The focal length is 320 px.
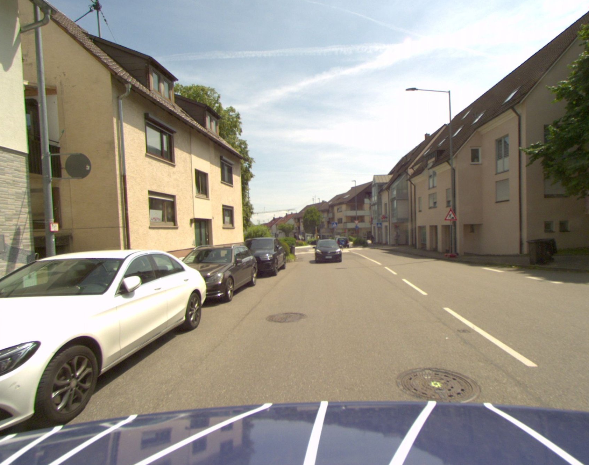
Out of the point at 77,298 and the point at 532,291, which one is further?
the point at 532,291

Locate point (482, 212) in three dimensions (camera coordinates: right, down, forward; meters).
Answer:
(13.39, -1.42, 21.30)

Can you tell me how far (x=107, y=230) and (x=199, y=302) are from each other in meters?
6.58

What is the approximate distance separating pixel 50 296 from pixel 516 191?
69.5 feet

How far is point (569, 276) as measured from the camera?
10627 millimetres

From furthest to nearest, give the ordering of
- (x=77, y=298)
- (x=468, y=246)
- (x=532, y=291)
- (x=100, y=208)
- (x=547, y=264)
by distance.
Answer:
1. (x=468, y=246)
2. (x=547, y=264)
3. (x=100, y=208)
4. (x=532, y=291)
5. (x=77, y=298)

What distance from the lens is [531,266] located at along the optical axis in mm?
12516

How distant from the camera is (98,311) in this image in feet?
11.9

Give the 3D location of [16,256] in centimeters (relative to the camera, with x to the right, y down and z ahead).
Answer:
(-586, 54, 743)

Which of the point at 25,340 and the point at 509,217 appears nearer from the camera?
the point at 25,340

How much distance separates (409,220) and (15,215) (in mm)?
37083

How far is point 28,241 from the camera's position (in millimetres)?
7720

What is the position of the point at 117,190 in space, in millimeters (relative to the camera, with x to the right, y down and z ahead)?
(-5640, -1334, 11011)

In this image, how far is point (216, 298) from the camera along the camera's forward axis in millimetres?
7716

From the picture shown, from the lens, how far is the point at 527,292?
8.24 meters

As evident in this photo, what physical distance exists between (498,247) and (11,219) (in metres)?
22.8

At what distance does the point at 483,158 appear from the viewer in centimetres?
2112

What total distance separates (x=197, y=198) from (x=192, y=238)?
87.0 inches

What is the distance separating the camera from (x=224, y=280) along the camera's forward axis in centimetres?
812

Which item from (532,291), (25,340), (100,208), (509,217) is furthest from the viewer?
(509,217)

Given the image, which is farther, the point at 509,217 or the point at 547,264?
the point at 509,217

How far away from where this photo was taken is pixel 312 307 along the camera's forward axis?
7564 millimetres

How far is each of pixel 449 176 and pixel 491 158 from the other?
3.25m
